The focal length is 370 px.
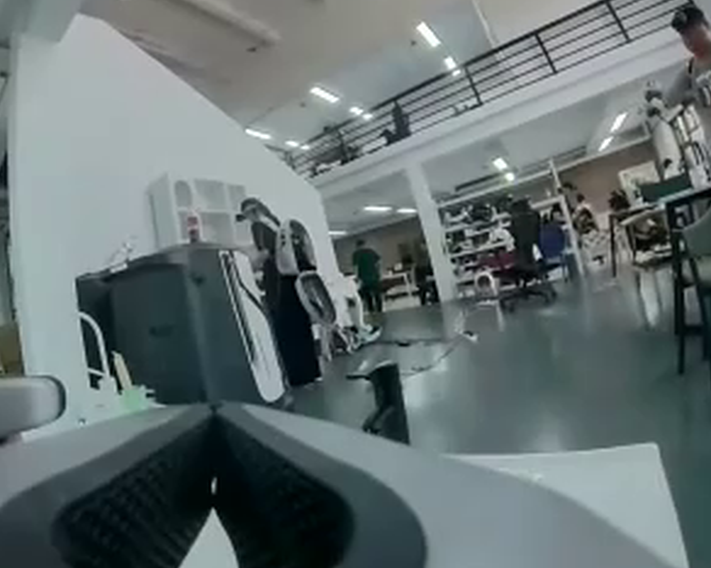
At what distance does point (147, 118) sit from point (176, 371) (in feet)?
8.46

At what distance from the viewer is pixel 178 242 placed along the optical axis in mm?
2678

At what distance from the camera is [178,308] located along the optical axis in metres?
1.41

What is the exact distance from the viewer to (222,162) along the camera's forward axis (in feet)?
11.82

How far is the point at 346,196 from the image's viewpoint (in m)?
7.15

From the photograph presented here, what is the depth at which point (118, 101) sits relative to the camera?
2473 millimetres

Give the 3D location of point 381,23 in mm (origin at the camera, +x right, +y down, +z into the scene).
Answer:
(767, -4751, 6064)

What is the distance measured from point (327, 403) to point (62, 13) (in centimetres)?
272.3

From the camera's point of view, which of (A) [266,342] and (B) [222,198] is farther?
(B) [222,198]

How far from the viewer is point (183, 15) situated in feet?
16.16

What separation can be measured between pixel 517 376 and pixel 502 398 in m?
0.33

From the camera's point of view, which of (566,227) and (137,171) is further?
(566,227)

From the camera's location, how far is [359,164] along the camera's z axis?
653.2 cm

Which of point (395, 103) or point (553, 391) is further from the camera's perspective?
point (395, 103)

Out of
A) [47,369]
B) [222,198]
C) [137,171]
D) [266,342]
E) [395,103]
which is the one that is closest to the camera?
[47,369]

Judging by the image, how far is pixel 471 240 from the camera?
6315 mm

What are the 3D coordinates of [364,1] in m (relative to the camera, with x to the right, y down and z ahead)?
(0.499, -5.165, 5.872)

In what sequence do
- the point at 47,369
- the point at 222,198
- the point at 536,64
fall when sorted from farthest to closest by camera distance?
1. the point at 536,64
2. the point at 222,198
3. the point at 47,369

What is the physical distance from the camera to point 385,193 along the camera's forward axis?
7454 mm

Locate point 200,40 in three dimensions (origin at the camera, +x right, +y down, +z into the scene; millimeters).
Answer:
(-2693, -4681, 5647)

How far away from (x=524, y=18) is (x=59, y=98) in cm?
655.6

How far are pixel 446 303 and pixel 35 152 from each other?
18.967 feet

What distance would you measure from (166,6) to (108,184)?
15.343ft
